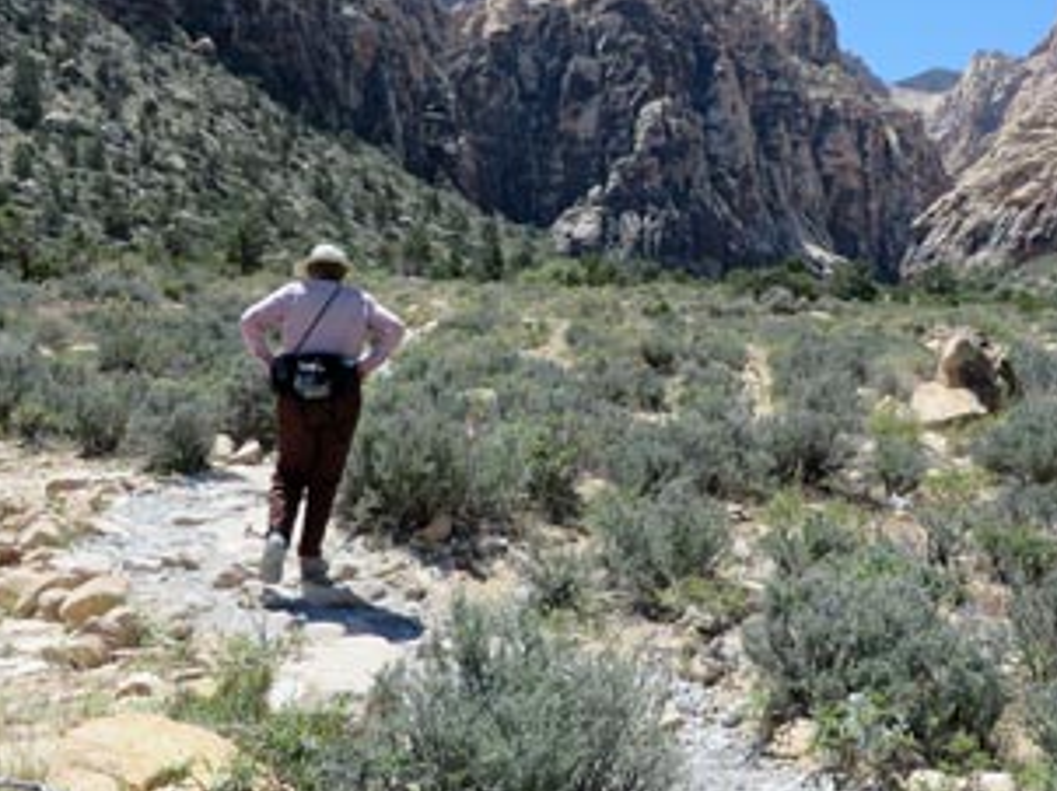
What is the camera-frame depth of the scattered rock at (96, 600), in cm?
458.6
